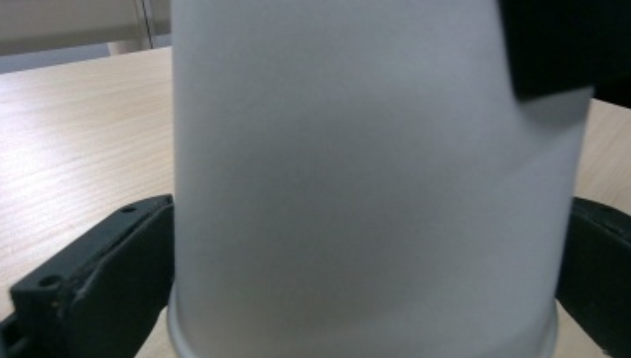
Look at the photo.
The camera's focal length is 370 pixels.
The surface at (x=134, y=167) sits 0.9ft from the camera.
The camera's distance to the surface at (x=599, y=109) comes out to 1.3ft.
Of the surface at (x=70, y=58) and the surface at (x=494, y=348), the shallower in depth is the surface at (x=494, y=348).
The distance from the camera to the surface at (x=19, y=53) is 4.5ft.
